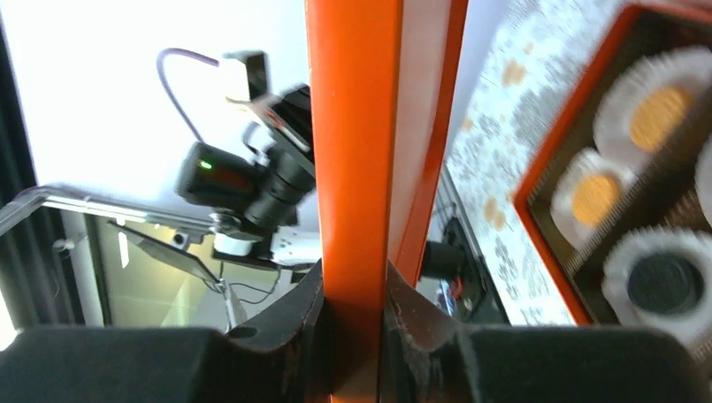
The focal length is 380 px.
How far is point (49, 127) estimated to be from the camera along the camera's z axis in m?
0.844

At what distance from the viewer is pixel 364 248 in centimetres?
8.5

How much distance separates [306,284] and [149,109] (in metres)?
0.855

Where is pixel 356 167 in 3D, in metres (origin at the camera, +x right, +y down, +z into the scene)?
(0.000, -0.007, 0.076)

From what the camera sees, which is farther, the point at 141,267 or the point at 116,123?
the point at 141,267

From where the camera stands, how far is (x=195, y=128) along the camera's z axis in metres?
0.828

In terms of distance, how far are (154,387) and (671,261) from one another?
1.077 ft

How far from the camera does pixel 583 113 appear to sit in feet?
1.190

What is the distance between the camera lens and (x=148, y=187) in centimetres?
91.9

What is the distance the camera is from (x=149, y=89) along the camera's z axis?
0.790m

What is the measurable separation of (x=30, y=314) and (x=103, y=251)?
554 millimetres

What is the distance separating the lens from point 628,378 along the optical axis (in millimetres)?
30

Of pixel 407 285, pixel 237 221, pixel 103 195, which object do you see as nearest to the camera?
pixel 407 285

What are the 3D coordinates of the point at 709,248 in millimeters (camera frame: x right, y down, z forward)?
(224, 30, 239)

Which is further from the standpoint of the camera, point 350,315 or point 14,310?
point 14,310

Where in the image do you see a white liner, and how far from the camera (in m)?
[616,116], 0.342 m

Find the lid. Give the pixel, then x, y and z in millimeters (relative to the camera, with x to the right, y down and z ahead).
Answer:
[353, 125], at (0, -14, 72)

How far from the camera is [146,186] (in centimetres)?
91.7

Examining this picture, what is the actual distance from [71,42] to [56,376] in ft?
3.115
